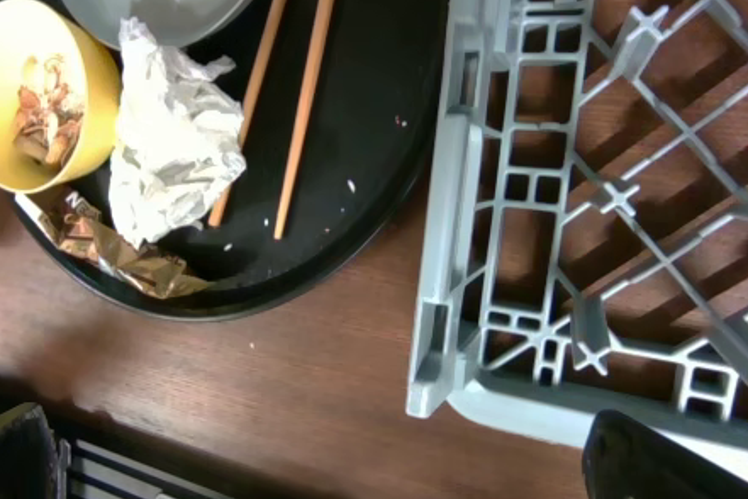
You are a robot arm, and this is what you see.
**Question:** When adding a border on one side to centre the yellow bowl seen at <19, 31>, which side gets the border, right or left?
(A) right (B) left
**Answer:** (B) left

**Question:** Which side of the image is free of the yellow bowl seen at <19, 31>, right or left?
(A) left (B) right
**Answer:** (B) right

